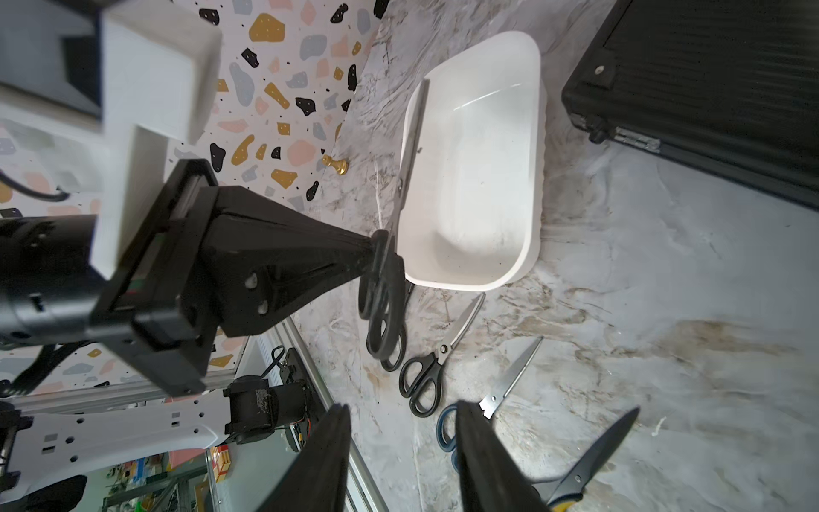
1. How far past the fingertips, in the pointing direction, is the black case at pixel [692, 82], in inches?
6.2
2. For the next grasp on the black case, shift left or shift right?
right
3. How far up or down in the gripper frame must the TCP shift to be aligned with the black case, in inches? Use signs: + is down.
-3.9
